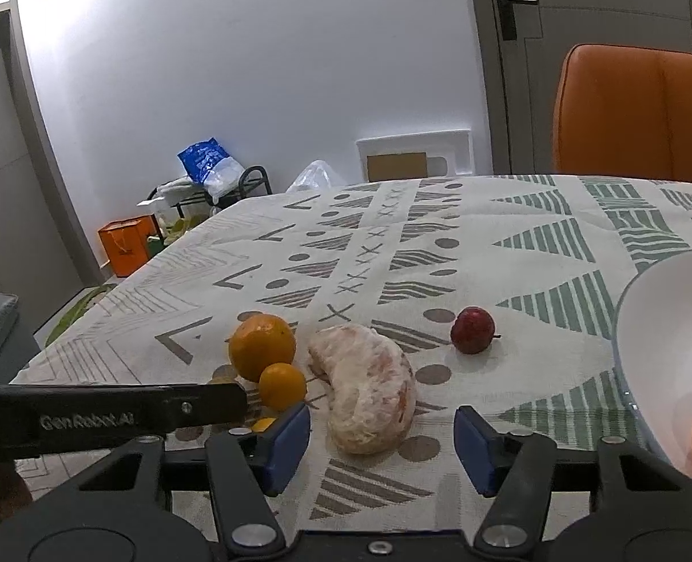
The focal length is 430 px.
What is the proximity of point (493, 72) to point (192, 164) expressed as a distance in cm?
132.8

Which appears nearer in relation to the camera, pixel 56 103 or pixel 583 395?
pixel 583 395

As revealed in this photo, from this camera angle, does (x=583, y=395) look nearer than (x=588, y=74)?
Yes

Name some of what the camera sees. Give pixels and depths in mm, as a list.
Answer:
- dark red fruit (473, 329): 216 mm
- orange chair (672, 116): 536 mm
- white plate (677, 299): 178 mm

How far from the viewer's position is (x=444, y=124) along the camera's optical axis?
1.581m

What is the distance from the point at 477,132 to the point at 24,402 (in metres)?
1.690

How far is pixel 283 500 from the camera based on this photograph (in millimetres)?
168

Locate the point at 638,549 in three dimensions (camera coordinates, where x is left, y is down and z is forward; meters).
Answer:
(-0.041, 0.038, 0.041)

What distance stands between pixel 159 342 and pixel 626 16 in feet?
5.677

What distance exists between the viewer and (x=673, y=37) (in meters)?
1.037

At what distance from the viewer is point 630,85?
21.09 inches

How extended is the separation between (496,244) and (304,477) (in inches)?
8.88

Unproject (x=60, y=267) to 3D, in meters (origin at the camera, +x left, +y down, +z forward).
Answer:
(1.880, -0.123, 2.354)

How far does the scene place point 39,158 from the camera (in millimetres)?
2095

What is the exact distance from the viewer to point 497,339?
22.3 cm

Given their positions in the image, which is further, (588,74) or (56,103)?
(56,103)

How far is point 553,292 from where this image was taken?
0.247 m

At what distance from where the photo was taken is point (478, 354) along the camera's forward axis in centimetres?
21.8
